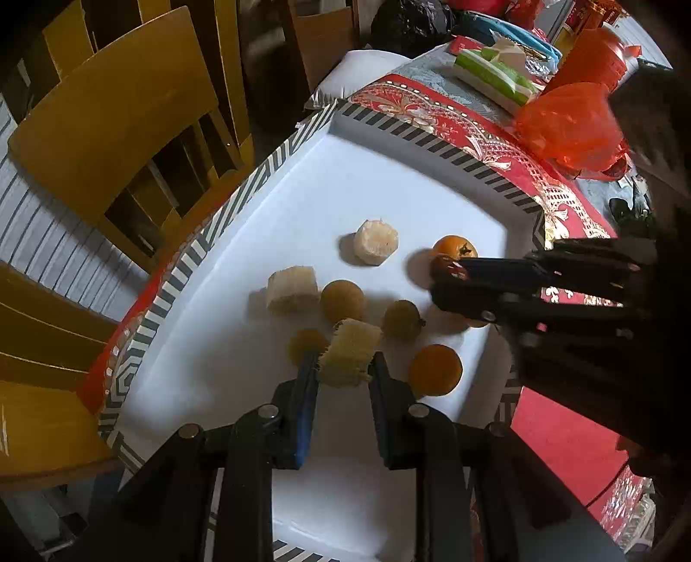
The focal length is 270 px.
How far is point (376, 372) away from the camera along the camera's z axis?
0.329 ft

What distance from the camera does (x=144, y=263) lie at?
0.45 meters

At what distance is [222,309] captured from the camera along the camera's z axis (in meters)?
0.16

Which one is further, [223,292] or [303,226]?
[303,226]

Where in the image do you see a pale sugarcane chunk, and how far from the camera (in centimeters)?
(349, 352), 10.4 centimeters

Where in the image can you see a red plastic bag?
(570, 126)

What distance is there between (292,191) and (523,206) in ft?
0.69

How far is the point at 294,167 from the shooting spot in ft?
0.67

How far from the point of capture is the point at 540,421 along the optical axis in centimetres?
16.1

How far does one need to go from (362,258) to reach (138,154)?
0.47 meters

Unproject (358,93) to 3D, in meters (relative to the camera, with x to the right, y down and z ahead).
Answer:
(0.019, -0.249, 0.268)

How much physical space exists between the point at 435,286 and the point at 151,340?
0.17 m

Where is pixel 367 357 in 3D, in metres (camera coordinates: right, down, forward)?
(0.010, 0.027, 0.104)

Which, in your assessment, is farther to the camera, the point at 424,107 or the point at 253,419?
the point at 424,107

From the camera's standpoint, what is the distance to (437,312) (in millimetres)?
179

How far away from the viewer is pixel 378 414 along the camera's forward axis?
0.08m

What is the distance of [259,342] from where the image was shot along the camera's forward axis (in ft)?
0.52

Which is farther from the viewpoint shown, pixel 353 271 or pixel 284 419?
pixel 353 271

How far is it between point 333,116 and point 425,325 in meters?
0.20

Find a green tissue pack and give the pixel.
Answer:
(497, 76)
